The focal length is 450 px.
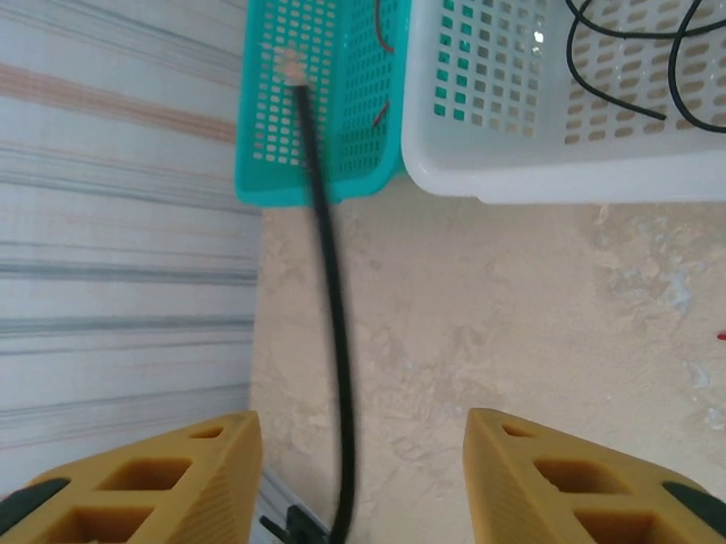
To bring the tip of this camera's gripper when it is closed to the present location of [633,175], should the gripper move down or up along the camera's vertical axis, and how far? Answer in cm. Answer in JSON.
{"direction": "up", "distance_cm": 6.9}

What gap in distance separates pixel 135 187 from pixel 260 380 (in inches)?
12.79

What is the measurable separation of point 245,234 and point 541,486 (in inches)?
27.46

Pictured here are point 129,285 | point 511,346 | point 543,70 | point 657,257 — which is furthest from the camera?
point 129,285

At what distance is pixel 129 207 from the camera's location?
61.8 cm

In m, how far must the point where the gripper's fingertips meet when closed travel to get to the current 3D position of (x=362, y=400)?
0.379

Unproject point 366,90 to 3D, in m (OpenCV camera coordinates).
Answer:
(0.007, -0.188, 0.466)

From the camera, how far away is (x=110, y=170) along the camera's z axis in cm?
60.0

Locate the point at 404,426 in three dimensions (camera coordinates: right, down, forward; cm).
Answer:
(4.0, 14.4, 40.9)

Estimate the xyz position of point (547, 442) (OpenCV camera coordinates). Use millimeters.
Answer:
(32, 30, 76)

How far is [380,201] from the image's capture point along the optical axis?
449 millimetres

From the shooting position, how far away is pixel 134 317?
634mm

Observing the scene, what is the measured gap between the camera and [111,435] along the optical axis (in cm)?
63.0

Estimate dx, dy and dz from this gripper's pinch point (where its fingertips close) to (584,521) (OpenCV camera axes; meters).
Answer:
(0.029, 0.000, -0.035)

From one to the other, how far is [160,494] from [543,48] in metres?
0.327

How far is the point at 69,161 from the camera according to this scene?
1.875 feet

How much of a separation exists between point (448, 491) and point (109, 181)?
56.2cm

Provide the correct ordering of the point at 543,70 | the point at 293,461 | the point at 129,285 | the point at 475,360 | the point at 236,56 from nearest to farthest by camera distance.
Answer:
the point at 543,70 < the point at 475,360 < the point at 293,461 < the point at 129,285 < the point at 236,56

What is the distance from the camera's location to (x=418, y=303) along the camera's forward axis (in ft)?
1.318

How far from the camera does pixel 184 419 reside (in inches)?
27.14

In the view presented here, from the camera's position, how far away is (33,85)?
0.542 metres

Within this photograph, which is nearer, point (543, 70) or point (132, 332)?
point (543, 70)

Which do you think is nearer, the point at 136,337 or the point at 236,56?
the point at 136,337

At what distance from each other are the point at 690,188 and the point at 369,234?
327mm

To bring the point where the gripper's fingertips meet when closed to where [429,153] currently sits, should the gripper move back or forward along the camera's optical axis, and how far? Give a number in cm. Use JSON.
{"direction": "forward", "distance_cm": 16.4}

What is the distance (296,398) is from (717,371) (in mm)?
443

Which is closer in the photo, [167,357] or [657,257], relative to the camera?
[657,257]
